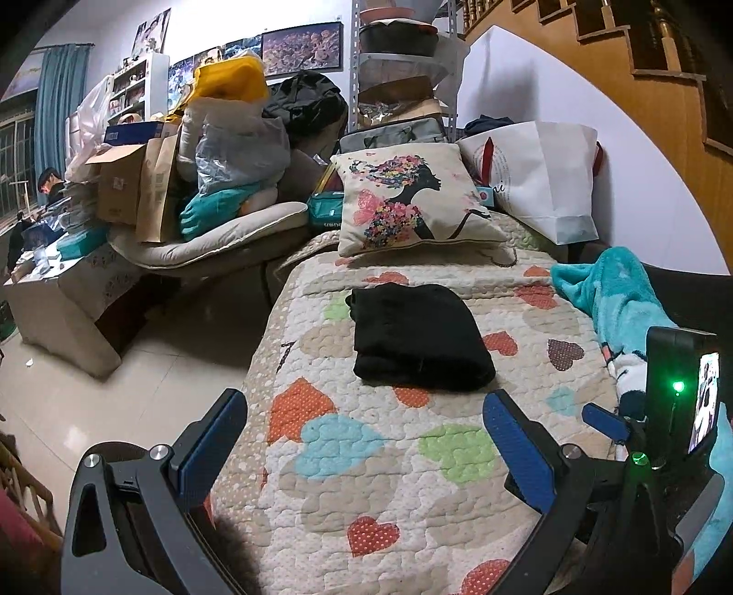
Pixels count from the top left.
### From this vantage point, how far off is the printed cushion at x=412, y=202?
[A] 22.7 inches
[B] 14.0 inches
A

### From this vantage point, how far off is the white paper bag at x=545, y=174?
[A] 10.4 inches
[B] 44.7 inches
[C] 5.0 inches
[D] 21.5 inches
D

### Taking depth into account, what's the distance between the black pants at x=415, y=337 and the spot at x=381, y=203?
[A] 13.8 inches
[B] 8.3 inches
A

### Tell me the distance between the heart-patterned quilt at x=367, y=458 and the white paper bag at x=545, y=174.
[A] 15.6 inches
[B] 28.6 inches
B

### If you measured straight from the spot at x=282, y=409 to the printed cushion at x=412, y=202 with a ruler, what would you get?
[A] 10.2 inches
[B] 18.9 inches
B

### Need the closer of the heart-patterned quilt at x=367, y=458 and the black pants at x=415, y=337 to the camera.
[A] the heart-patterned quilt
[B] the black pants
A

